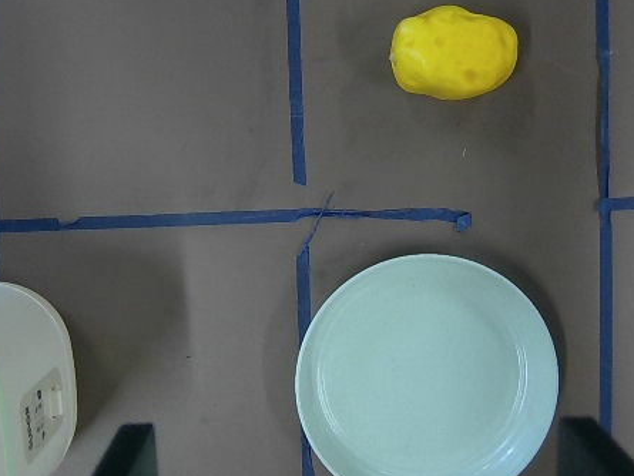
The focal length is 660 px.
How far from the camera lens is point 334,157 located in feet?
1.69

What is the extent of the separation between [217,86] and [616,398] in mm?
402

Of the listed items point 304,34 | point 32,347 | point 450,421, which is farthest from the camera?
point 450,421

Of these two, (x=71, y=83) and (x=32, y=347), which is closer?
(x=32, y=347)

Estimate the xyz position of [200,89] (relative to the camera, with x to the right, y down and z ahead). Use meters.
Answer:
(-0.091, -0.116, 0.508)

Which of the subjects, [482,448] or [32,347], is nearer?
[32,347]

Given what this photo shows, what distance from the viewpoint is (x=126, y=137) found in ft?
1.68

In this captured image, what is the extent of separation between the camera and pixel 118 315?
0.53 metres

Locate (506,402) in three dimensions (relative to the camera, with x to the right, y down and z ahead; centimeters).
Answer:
(14.9, 12.9, 53.5)

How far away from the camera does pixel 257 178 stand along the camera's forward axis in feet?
1.70

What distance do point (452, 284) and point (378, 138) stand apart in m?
0.13

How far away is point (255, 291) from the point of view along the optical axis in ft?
1.73

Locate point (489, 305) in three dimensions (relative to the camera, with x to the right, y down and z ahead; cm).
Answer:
(13.3, 5.2, 52.1)

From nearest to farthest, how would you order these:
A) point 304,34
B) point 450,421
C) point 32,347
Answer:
point 32,347
point 304,34
point 450,421

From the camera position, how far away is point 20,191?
0.52m

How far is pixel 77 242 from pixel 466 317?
31.1 centimetres

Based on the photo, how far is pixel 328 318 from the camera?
516mm

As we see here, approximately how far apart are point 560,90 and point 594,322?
7.31 inches

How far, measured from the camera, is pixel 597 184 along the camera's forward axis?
1.712ft

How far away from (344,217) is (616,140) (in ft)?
0.72

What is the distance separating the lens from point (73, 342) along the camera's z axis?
52.9 cm

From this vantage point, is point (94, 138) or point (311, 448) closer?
point (94, 138)

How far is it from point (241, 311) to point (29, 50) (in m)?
0.26
